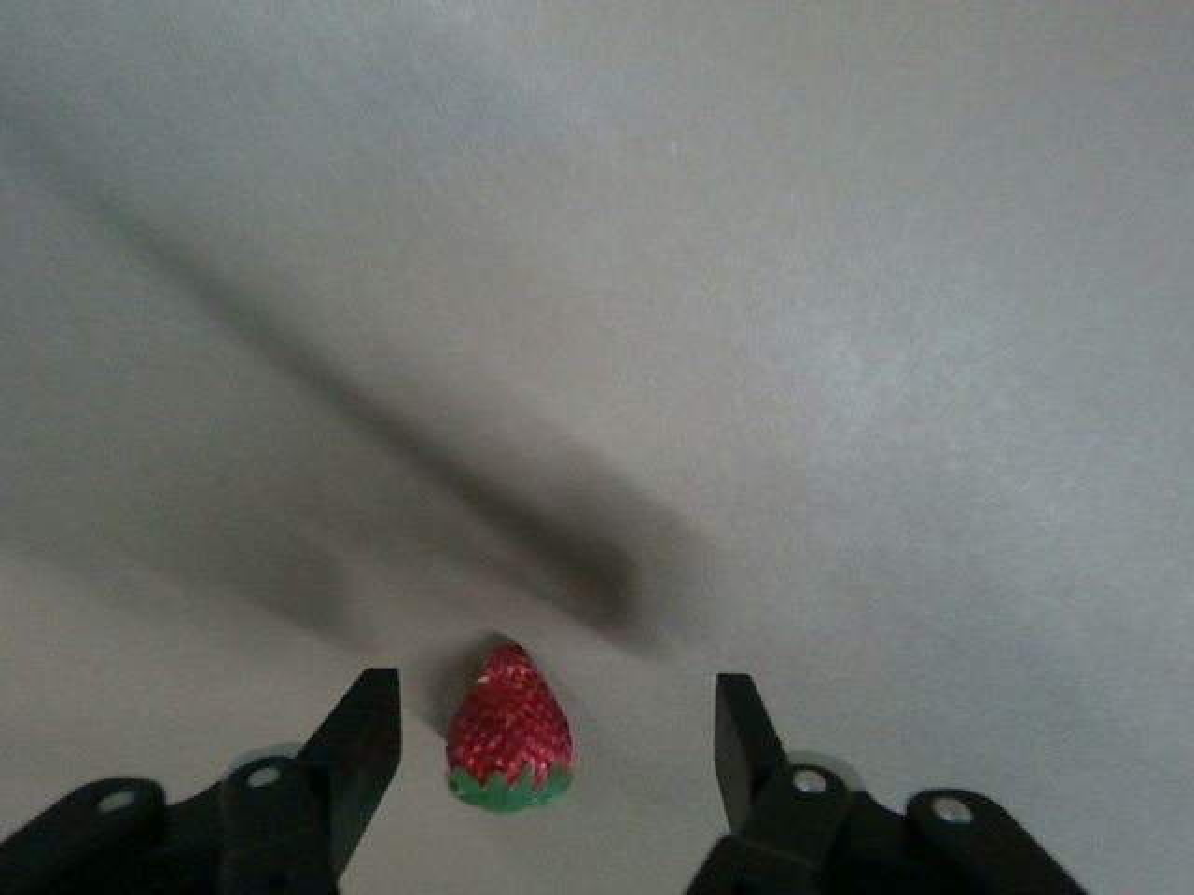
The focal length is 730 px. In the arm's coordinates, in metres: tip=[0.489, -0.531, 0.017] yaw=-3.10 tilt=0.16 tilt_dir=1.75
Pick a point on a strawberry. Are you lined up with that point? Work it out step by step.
Strawberry: at (508, 737)
Spot straight below the gripper: (558, 708)
Error right in the picture ≈ -0.011 m
Error up in the picture ≈ -0.002 m
Picture right, in the arm's axes = (cos(yaw), sin(yaw)) = (cos(-3.10), sin(-3.10)) = (-0.999, -0.042)
Picture up, in the arm's axes = (-sin(yaw), cos(yaw)) = (0.042, -0.999)
Move = error right · picture right + error up · picture up = -0.011 · (-0.999, -0.042) + (-0.002) · (0.042, -0.999) = (0.011, 0.002) m
Target = tip + move = (0.489, -0.531) + (0.011, 0.002) = (0.500, -0.529) m
Distance to move = √(0.011² + 0.002²) = 0.011 m
Lined up (within 0.02 m)? 0.011 < 0.02, so yes
